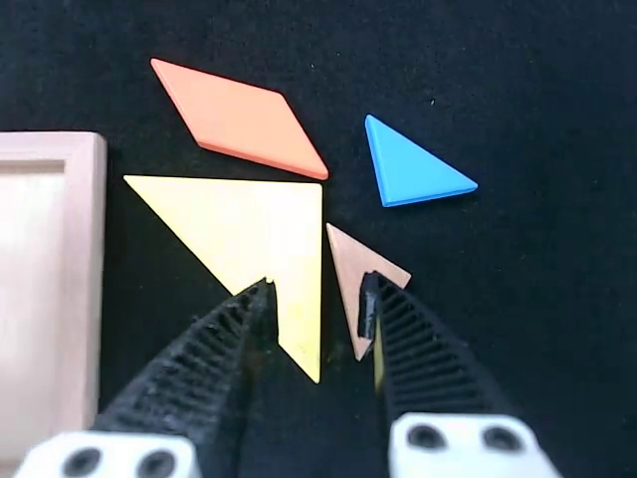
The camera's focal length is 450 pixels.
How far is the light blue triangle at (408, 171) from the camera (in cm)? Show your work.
Actual size ≈ 2.5 cm
Endpoints: (387, 206), (423, 149)
Apparent size = √((423 − 387)² + (206 − 149)²) = 67 px
Depth = focal length × actual size ÷ apparent size = 450 × 2.5 ÷ 67 = 16.8 cm
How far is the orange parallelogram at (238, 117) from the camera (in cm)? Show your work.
Actual size ≈ 2.8 cm
Endpoints: (229, 154), (248, 84)
Apparent size = √((248 − 229)² + (154 − 84)²) = 73 px
Depth = focal length × actual size ÷ apparent size = 450 × 2.8 ÷ 73 = 17.3 cm
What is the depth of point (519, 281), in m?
0.168
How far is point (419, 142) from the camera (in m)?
0.174
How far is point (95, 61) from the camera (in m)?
0.171
